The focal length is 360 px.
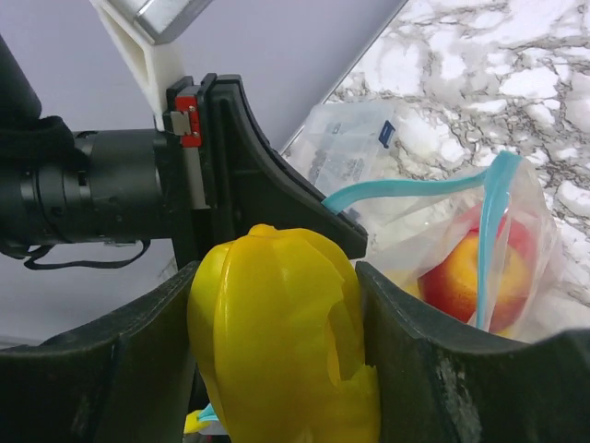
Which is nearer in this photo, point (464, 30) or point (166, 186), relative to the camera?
point (166, 186)

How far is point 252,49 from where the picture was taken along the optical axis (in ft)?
1.806

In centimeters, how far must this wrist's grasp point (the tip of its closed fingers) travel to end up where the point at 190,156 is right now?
6.1

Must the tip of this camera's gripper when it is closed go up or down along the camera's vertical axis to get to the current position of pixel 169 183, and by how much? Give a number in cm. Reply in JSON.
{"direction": "up", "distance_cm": 3.7}

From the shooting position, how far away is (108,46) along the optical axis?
464 mm

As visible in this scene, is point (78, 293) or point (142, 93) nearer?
point (142, 93)

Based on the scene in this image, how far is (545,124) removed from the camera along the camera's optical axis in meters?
0.361

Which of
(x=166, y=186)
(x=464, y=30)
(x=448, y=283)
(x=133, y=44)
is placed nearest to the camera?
(x=133, y=44)

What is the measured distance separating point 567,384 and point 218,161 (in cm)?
14.4

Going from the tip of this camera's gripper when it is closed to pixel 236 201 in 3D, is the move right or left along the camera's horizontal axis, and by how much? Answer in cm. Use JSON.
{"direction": "left", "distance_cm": 2.4}

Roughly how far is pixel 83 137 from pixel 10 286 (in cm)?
55.9

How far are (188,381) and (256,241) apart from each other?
0.167 ft

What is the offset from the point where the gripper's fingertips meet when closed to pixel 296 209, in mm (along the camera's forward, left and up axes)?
(40, -6, 27)

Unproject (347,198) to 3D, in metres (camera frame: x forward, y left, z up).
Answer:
(0.197, -0.027, 0.013)

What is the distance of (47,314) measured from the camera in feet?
2.073

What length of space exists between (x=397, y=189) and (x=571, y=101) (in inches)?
11.66

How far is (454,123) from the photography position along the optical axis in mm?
427

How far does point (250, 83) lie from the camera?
1.888 ft

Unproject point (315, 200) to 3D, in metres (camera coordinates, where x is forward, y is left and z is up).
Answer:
(0.195, -0.010, 0.012)

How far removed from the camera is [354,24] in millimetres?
606

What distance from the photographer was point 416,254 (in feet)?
0.782

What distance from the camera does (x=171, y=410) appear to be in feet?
0.329

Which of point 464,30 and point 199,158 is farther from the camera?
point 464,30

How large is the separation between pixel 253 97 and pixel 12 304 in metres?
0.524

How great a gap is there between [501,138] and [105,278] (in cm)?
65.2

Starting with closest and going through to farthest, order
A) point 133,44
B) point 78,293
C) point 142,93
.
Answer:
point 133,44
point 142,93
point 78,293

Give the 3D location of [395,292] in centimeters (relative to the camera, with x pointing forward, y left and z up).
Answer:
(10.7, -2.9, -2.0)
